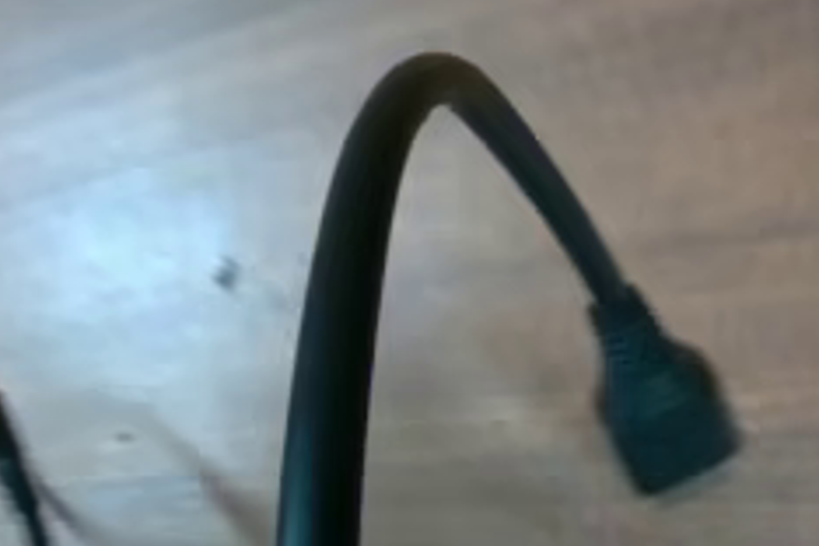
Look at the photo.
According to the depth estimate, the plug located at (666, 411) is 322mm from the camera.
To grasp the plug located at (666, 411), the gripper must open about 34mm.
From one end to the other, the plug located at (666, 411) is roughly 54mm.
